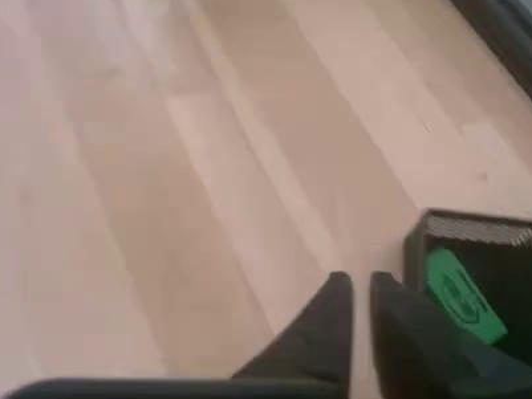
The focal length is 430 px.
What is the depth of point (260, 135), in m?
0.232
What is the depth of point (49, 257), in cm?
20.1
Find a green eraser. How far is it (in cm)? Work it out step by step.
Pixel: (454, 290)
Opposite edges: (428, 254), (494, 343)
Apparent size = sqrt((494 - 428)**2 + (343 - 254)**2) = 111 px
Actual size ~ 4.8 cm
Depth = focal length * actual size / apparent size = 430 * 4.8 / 111 = 18.6 cm
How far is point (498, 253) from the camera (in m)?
0.199
